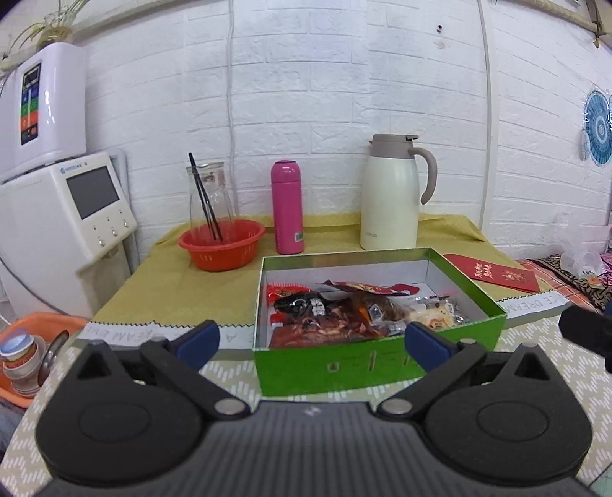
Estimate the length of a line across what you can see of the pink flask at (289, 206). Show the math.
True size ≈ 5.9 cm
Endpoints: (273, 208), (301, 206)
Size in pixels = sqrt((301 - 273)^2 + (208 - 206)^2) = 28 px
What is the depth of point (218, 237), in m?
0.545
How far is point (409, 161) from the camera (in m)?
0.533
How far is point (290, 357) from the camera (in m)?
0.241
